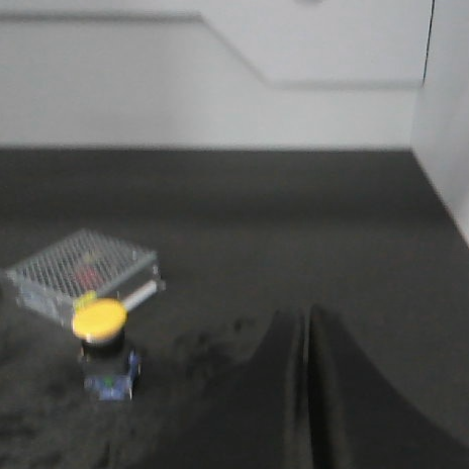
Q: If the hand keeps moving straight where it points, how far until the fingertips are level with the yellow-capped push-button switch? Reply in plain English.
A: Estimated 22.6 cm.
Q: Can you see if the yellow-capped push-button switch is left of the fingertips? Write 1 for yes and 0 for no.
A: 1
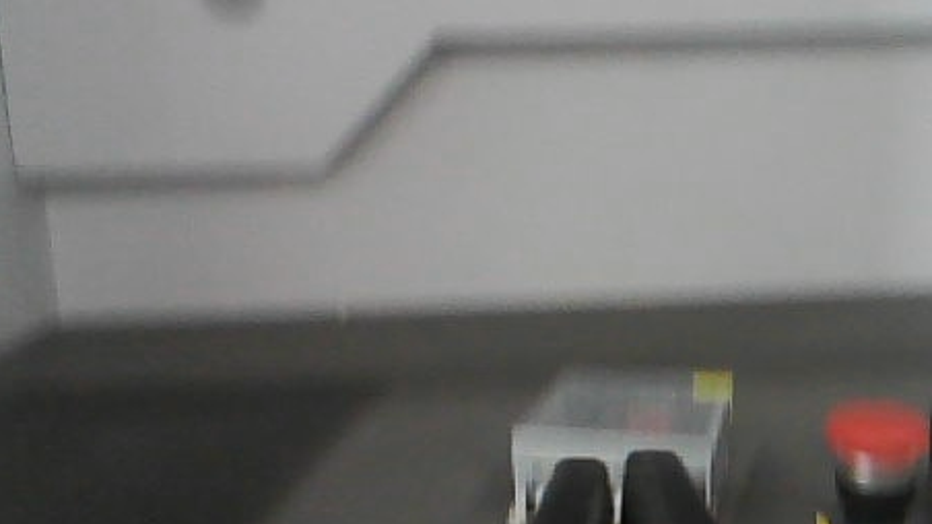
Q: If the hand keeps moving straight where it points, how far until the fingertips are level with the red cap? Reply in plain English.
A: Estimated 23.2 cm.
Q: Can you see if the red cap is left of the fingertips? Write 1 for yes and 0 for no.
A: 0
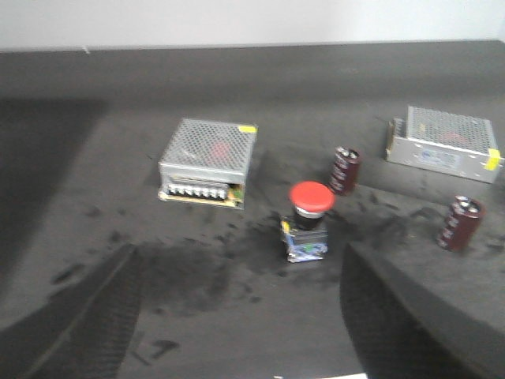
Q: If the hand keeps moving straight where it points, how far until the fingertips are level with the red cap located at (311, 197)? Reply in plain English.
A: Estimated 21.5 cm.
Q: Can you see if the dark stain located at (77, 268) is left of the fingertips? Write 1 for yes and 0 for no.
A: 1
